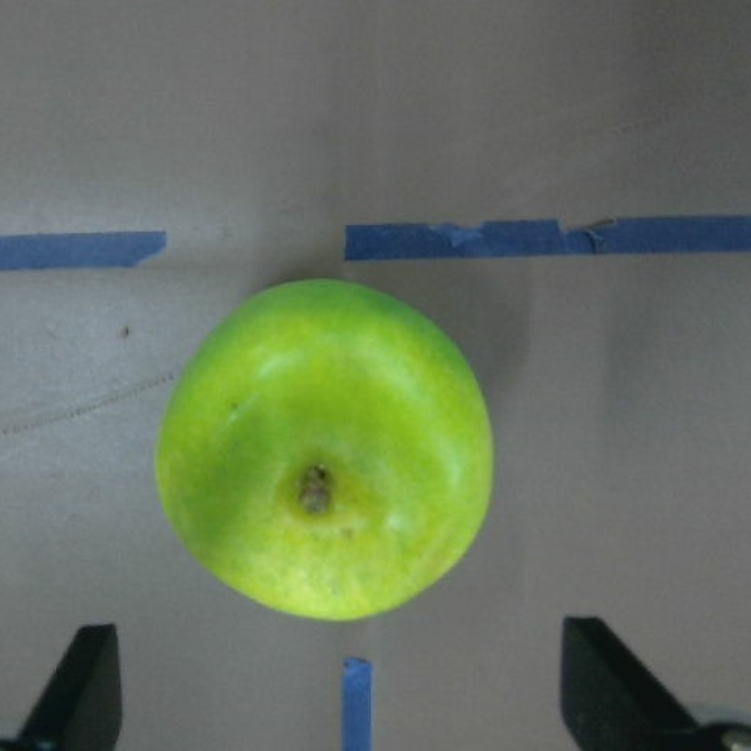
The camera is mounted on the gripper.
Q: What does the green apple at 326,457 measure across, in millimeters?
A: 78 mm
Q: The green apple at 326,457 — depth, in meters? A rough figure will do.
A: 0.16 m
